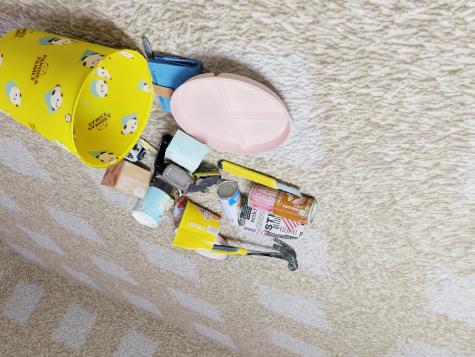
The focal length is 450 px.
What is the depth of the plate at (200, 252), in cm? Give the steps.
Opposite edges: (175, 233), (226, 242)
Physical size across the view ~ 16.7 cm
Apparent size = sqrt((226 - 175)**2 + (242 - 233)**2) = 52 px
Distance = focal length * physical size / apparent size = 450 * 16.7 / 52 = 144.5 cm
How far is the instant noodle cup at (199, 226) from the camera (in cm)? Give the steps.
Opposite edges: (205, 209), (190, 250)
Physical size across the view ~ 12.3 cm
Apparent size = sqrt((205 - 190)**2 + (250 - 209)**2) = 44 px
Distance = focal length * physical size / apparent size = 450 * 12.3 / 44 = 125.8 cm
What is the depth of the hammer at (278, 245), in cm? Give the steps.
Opposite edges: (213, 246), (298, 267)
Physical size across the view ~ 25.6 cm
Apparent size = sqrt((298 - 213)**2 + (267 - 246)**2) = 88 px
Distance = focal length * physical size / apparent size = 450 * 25.6 / 88 = 130.9 cm
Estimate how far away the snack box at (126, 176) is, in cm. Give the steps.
Opposite edges: (106, 169), (148, 186)
Physical size across the view ~ 12.4 cm
Apparent size = sqrt((148 - 106)**2 + (186 - 169)**2) = 45 px
Distance = focal length * physical size / apparent size = 450 * 12.4 / 45 = 124.0 cm
